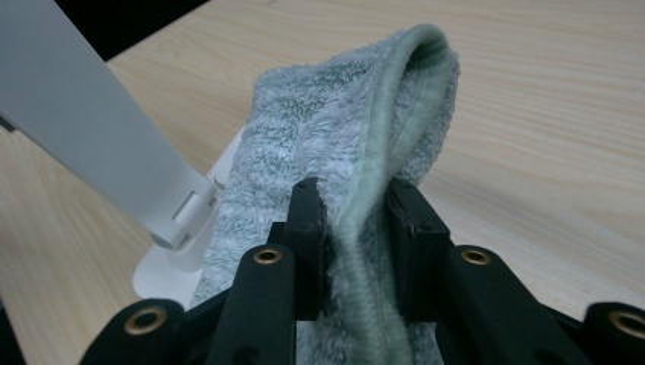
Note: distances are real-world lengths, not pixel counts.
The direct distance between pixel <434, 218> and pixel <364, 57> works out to 6.2cm.
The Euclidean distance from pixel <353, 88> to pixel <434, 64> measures 2.6cm.
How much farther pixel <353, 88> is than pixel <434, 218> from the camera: 2.8cm.
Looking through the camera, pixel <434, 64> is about 10.3cm away.
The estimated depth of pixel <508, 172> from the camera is 19.5cm.
